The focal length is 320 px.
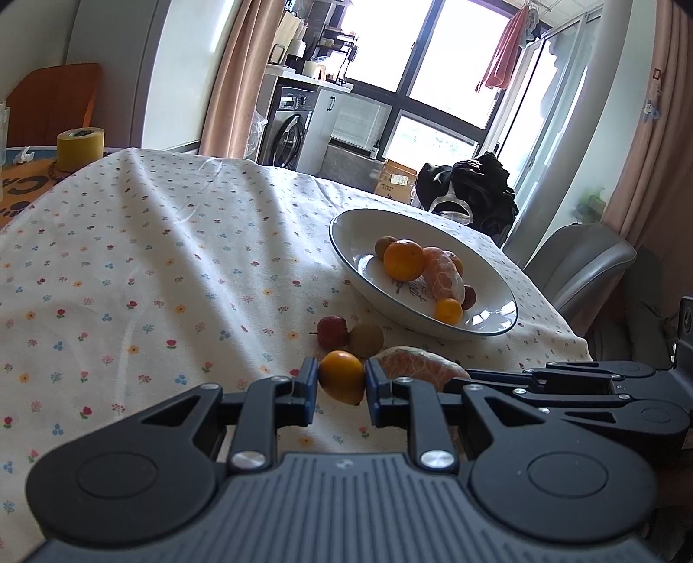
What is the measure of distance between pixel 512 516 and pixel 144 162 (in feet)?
1.75

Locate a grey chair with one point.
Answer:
[581,269]

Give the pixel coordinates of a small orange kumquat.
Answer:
(342, 376)

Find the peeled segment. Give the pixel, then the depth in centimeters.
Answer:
(416, 366), 17.3 centimeters

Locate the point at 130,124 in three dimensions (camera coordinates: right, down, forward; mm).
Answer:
(-641, -494, 720)

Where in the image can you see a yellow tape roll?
(80, 148)

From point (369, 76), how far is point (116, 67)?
2.39 m

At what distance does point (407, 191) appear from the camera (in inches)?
96.34

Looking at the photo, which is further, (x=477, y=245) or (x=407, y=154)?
(x=407, y=154)

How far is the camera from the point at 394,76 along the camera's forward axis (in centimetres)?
237.8

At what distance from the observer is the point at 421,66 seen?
7.336ft

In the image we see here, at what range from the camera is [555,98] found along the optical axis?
1169 millimetres

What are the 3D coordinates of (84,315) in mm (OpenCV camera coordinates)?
(-177, 18, 168)

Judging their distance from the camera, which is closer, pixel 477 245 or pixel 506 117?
pixel 477 245

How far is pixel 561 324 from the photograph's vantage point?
400 millimetres

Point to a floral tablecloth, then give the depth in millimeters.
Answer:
[152, 269], 227 millimeters

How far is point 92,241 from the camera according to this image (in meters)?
0.22

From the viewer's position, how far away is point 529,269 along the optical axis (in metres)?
1.23

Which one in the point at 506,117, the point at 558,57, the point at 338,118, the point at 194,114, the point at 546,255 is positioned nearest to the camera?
the point at 194,114

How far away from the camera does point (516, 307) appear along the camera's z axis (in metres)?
0.30

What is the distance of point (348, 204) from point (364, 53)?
107.45 inches

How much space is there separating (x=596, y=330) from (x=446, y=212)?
86.3 centimetres

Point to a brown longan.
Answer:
(366,340)
